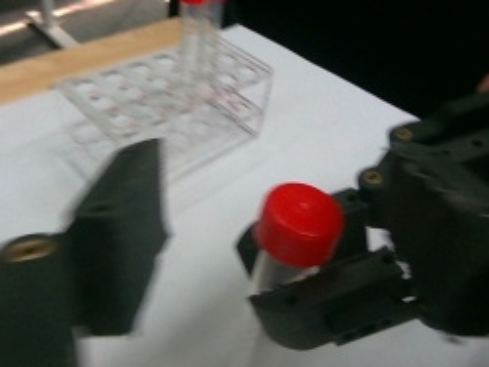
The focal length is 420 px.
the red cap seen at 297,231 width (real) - 0.019 m.
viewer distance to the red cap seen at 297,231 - 0.102 m.
